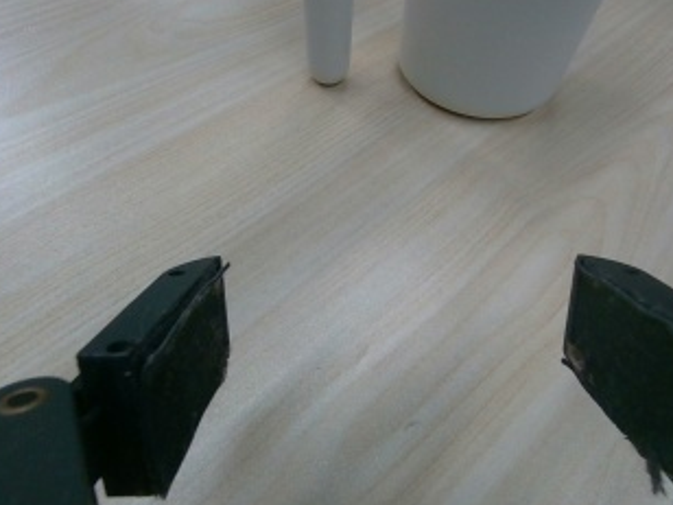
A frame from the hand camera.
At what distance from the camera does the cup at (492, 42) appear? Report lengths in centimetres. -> around 16.8cm
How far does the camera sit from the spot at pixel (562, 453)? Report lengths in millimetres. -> around 119mm
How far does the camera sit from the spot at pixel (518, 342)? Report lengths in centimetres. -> around 13.7cm
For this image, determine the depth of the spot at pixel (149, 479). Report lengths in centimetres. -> around 6.7cm
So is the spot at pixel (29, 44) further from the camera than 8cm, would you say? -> yes
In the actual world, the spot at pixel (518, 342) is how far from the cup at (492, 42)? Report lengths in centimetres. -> around 10.7cm
